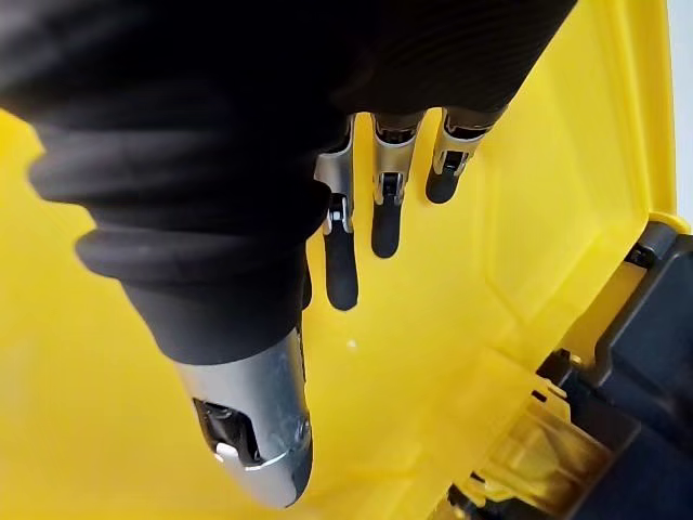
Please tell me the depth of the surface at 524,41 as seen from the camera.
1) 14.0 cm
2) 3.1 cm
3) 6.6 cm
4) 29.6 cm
3
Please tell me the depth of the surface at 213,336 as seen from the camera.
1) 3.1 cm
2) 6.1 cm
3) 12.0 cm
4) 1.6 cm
2
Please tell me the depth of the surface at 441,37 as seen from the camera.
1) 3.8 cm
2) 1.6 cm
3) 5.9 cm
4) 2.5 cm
3
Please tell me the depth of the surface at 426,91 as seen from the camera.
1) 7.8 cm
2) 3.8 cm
1
